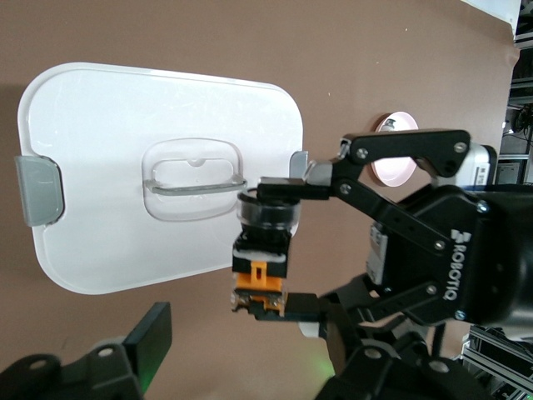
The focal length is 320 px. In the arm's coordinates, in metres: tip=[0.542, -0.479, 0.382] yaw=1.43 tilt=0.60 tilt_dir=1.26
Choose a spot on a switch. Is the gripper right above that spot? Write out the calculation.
Switch: pixel (262, 250)
Going straight down, the gripper lands at: (233, 312)
Gap right in the picture ≈ 0.009 m
Gap up in the picture ≈ 0.039 m
Picture right, in the arm's axes = (cos(yaw), sin(yaw)) = (cos(1.43), sin(1.43)) = (0.140, 0.990)
Picture up, in the arm's axes = (-sin(yaw), cos(yaw)) = (-0.990, 0.140)
Move = gap right × picture right + gap up × picture up = 0.009 × (0.140, 0.990) + 0.039 × (-0.990, 0.140) = (-0.037, 0.014) m
Goal = tip + move = (0.542, -0.479) + (-0.037, 0.014) = (0.505, -0.465) m
Distance to move = √((-0.037)² + 0.014²) = 0.040 m
Lined up (within 0.02 m)? 0.040 ≥ 0.02, so no
